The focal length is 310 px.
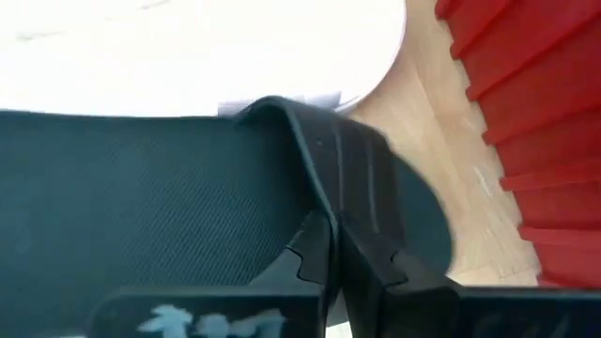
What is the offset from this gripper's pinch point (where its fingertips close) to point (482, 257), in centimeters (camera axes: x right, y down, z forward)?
(10.0, 3.5, 7.5)

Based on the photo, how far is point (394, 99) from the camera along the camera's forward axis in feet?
0.673

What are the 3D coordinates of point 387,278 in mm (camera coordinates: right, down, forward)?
(17, 21, 60)

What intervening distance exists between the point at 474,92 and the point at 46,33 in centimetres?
26.6

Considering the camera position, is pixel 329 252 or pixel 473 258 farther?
pixel 473 258

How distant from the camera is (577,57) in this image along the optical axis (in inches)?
5.09

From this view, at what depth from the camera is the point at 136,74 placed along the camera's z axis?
176 millimetres

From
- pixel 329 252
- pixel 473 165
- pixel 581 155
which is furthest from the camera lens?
pixel 473 165

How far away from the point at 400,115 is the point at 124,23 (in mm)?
182

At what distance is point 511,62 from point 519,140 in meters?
0.043

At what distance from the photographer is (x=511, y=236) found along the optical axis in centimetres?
18.5

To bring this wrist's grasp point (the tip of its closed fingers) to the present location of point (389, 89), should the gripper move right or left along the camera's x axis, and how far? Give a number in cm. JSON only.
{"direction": "right", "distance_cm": 4.9}

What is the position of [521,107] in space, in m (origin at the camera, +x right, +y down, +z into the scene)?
(0.119, -0.034, 0.162)

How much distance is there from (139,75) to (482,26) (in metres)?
0.200

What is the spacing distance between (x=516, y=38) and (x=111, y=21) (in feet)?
0.751

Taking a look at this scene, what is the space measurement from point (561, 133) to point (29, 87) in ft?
0.932

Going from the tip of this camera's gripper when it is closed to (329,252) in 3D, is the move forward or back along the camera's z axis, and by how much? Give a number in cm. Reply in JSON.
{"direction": "back", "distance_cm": 3.4}

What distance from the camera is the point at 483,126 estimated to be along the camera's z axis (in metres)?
0.197

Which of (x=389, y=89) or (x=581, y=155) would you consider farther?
(x=389, y=89)

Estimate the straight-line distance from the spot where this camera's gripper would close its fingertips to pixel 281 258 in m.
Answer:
0.043

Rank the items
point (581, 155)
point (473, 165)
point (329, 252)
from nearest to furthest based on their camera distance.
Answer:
point (329, 252)
point (581, 155)
point (473, 165)

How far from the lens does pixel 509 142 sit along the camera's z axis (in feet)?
0.587

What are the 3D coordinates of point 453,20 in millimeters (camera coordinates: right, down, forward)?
(102, -101, 201)

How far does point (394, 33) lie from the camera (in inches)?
6.92

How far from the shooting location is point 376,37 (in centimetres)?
17.7

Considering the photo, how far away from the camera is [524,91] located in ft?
0.522
